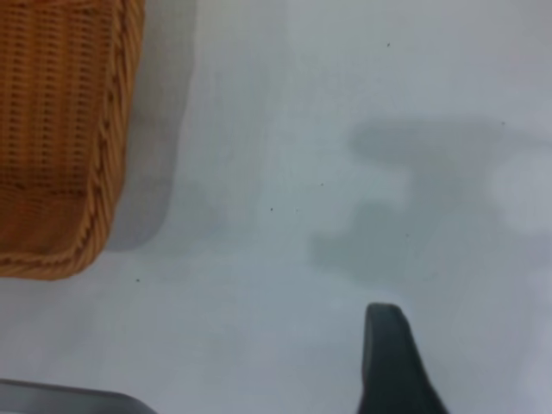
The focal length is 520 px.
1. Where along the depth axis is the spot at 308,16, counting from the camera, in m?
0.351 m
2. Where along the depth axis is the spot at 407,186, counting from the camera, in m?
0.355 m
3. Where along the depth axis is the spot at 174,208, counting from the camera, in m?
0.372 m
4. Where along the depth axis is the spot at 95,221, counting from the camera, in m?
0.283 m
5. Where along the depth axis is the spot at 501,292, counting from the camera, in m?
0.355 m
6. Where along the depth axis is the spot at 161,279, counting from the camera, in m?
0.378 m
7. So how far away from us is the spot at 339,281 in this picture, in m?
0.365 m
